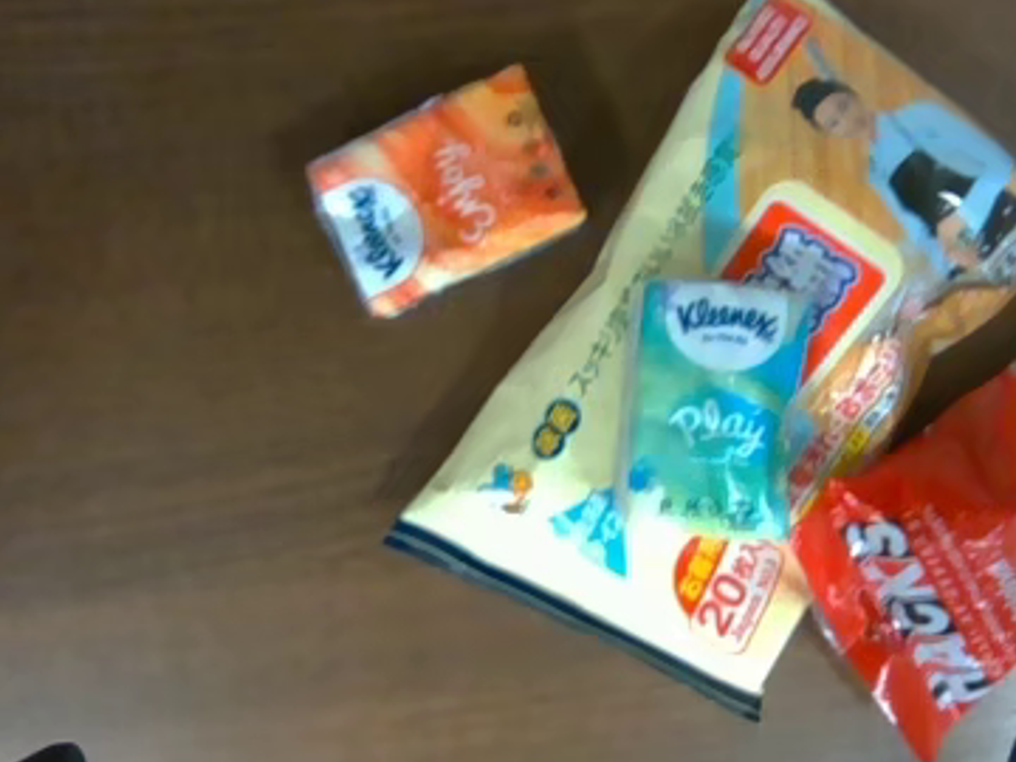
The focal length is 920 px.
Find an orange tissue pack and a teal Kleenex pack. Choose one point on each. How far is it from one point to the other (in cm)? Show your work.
Orange tissue pack: at (447, 190), depth ≈ 28.2 cm
Teal Kleenex pack: at (709, 396), depth ≈ 26.6 cm
Difference in the image plane ≈ 10.1 cm
Depth difference = 28.2 - 26.6 = 1.6 cm
Distance = sqrt(difference in the image plane^2 + depth difference^2) = sqrt(10.1^2 + 1.6^2) = 10.2 cm
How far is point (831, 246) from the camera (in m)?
0.284
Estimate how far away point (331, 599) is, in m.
0.322
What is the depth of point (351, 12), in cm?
30.2
